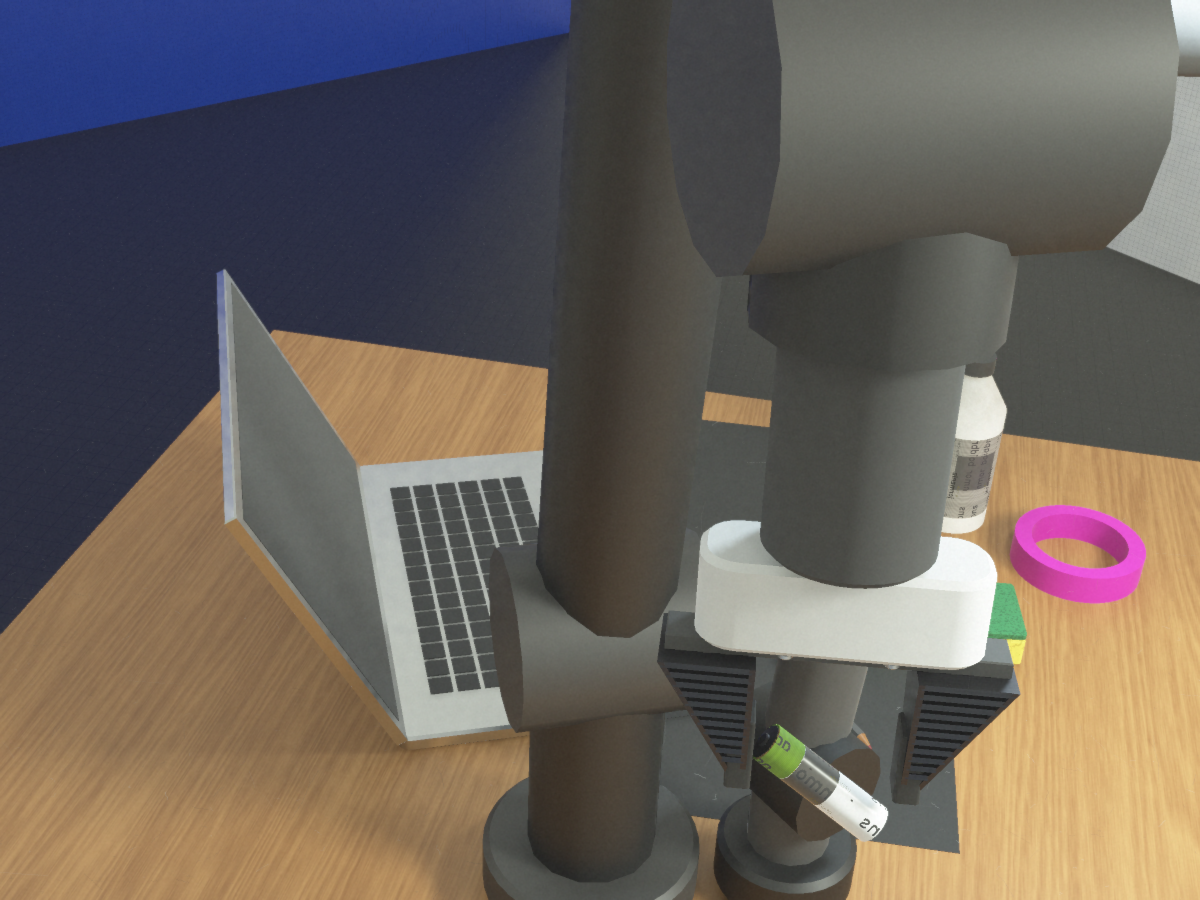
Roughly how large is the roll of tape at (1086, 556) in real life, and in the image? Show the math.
Actual span ≈ 10.0 cm
Edges: (1013, 538), (1141, 570)
Span in the image = √((1141 - 1013)² + (570 - 538)²) = 132 px
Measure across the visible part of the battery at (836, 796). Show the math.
Actual span ≈ 5.3 cm
Edges: (760, 737), (880, 830)
Span in the image = √((880 - 760)² + (830 - 737)²) = 152 px
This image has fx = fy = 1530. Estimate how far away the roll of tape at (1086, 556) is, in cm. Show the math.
Distance = focal length · actual span / span in the image = 1530 · 10.0 / 132 = 115.9 cm
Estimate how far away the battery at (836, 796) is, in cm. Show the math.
Distance = focal length · actual span / span in the image = 1530 · 5.3 / 152 = 53.3 cm
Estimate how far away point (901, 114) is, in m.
0.379
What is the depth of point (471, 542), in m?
1.215
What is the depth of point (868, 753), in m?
0.870
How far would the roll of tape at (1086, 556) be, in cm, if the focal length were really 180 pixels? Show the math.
Distance = focal length · actual span / span in the image = 180 · 10.0 / 132 = 13.6 cm
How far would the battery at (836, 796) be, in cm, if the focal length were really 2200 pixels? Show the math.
Distance = focal length · actual span / span in the image = 2200 · 5.3 / 152 = 76.7 cm
